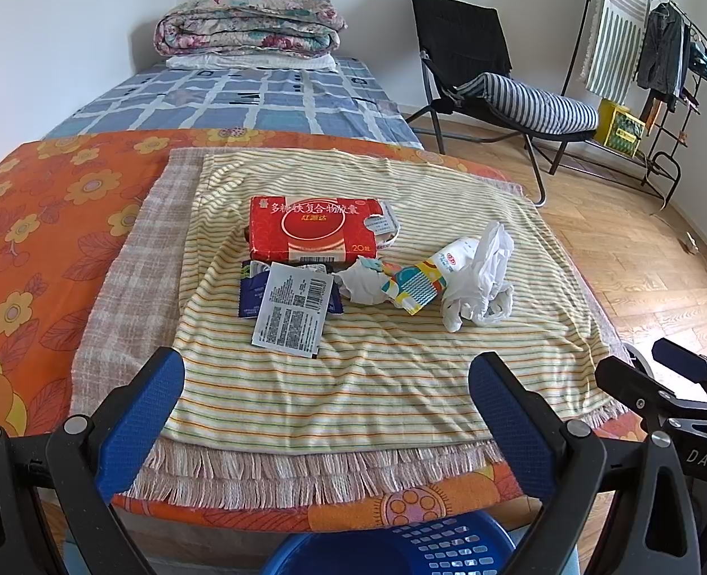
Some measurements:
What depth would a depth sensor at the camera report for the striped cloth at (379, 383)? Roughly is fine.
About 0.29 m from the camera.

Verify: point (563, 195) has smaller depth from the camera than the white plastic bag at (477, 282).
no

closer one? the white printed sachet at (294, 311) / the black folding chair at (463, 34)
Going with the white printed sachet.

Point (543, 57) vs the crumpled colourful wrapper at (412, 282), which is nearer the lens?
Closer: the crumpled colourful wrapper at (412, 282)

Guess how far the red carton at (314, 234) is from the lens. Roughly is fine.
The depth is 0.36 m.

distance from camera to the folded quilt at (249, 28)? Roughly is fine.
It's roughly 0.98 m from the lens.

Depth of point (431, 131) from the viewer? Roughly is fine.
1.63 m or so.

